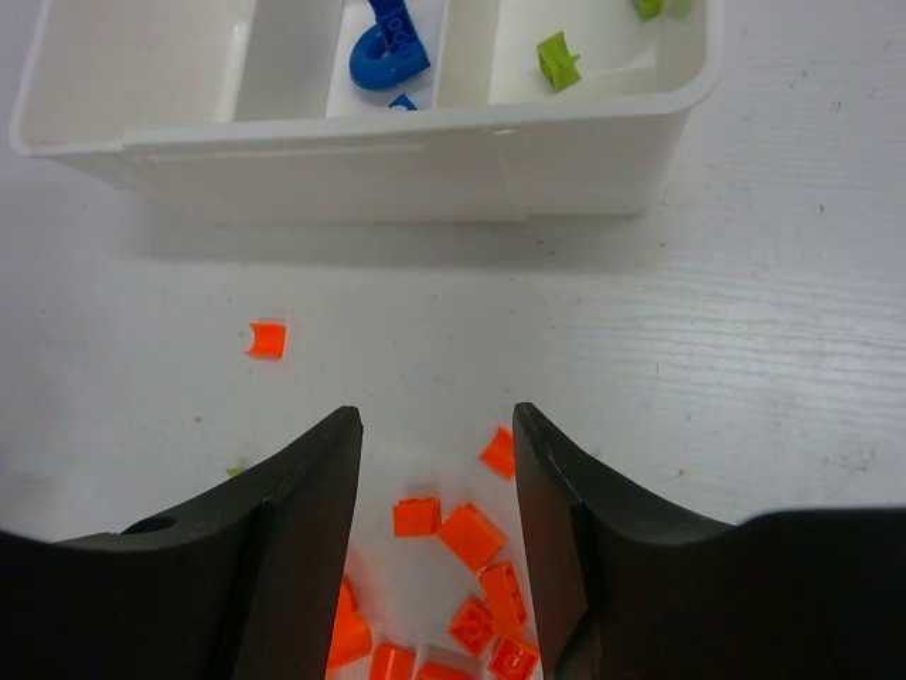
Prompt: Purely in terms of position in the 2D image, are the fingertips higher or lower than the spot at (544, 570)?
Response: higher

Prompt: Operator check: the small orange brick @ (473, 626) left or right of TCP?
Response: right

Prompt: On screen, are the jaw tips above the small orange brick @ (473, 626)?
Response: yes

